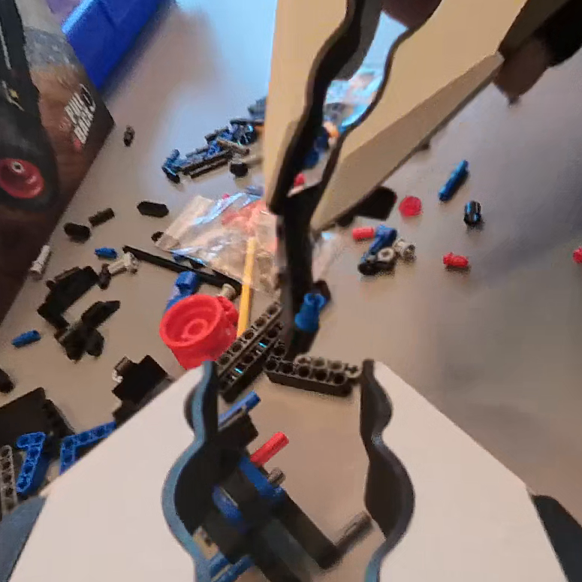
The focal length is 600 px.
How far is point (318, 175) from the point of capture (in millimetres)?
355

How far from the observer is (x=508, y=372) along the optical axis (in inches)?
8.94

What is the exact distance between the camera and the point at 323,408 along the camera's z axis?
9.53 inches

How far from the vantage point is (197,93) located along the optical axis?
476 millimetres

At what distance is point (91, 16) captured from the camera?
50.9cm

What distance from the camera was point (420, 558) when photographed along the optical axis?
2.97 inches

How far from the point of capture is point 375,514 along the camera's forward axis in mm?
103

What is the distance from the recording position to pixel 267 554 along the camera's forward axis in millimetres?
184

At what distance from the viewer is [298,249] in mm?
180
